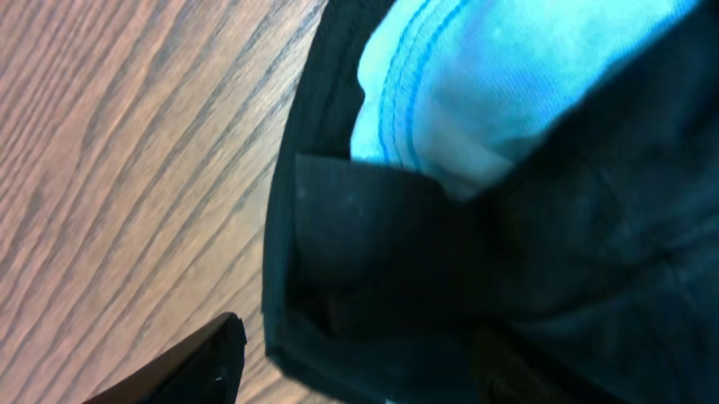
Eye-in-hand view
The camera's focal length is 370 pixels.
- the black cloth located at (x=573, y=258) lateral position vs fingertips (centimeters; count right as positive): 5.8
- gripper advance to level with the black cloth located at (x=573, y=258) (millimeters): 10
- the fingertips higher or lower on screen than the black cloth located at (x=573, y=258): lower
